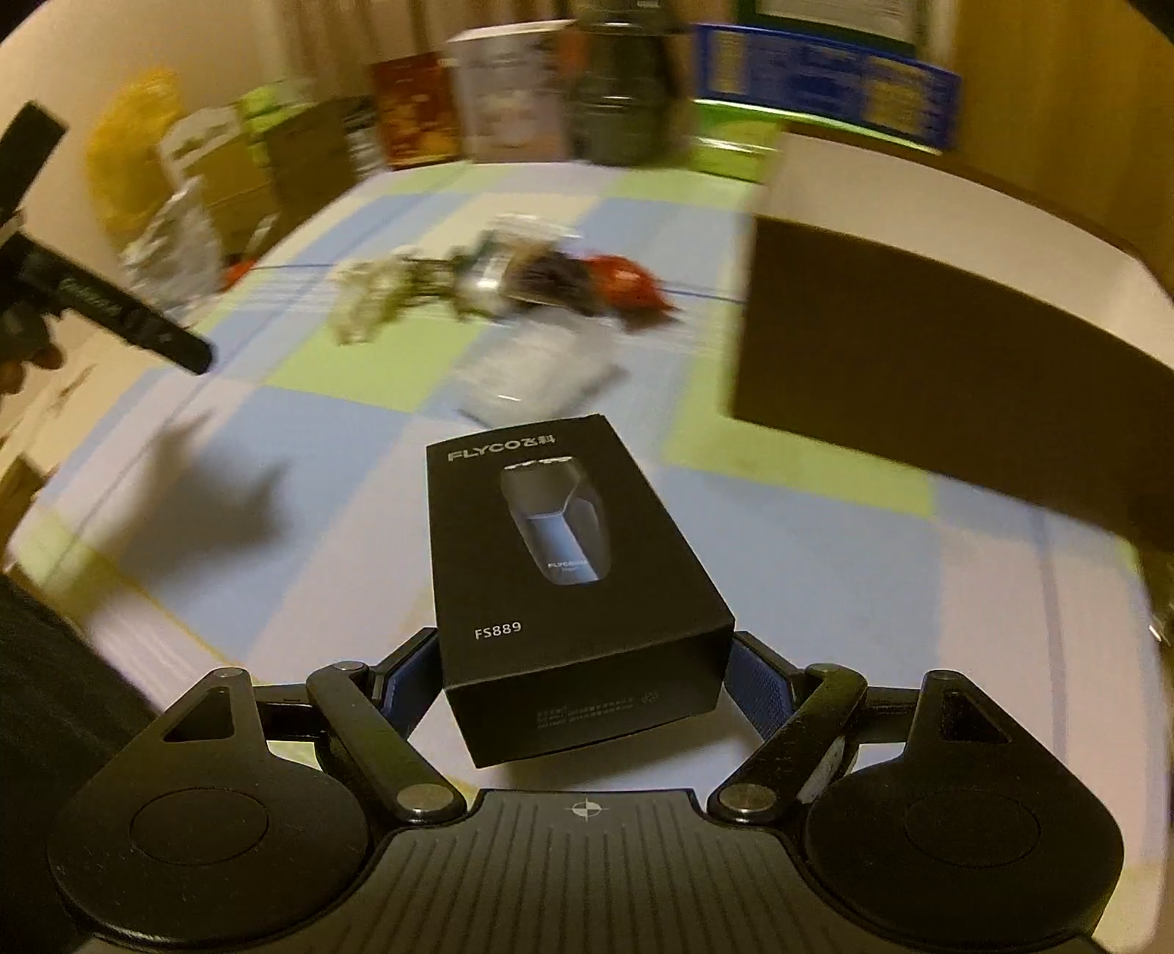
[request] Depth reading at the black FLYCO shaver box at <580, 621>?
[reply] 0.12 m
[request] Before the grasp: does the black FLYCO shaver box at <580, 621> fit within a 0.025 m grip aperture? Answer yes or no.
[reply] no
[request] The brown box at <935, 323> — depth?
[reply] 0.18 m
